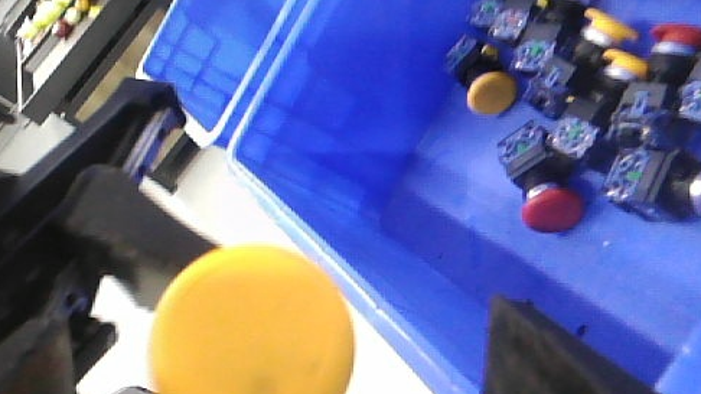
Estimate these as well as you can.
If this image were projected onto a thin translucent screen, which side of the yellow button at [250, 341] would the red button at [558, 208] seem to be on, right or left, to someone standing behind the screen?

left

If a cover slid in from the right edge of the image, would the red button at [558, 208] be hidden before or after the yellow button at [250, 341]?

before

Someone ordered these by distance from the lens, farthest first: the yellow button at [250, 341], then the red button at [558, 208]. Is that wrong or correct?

wrong

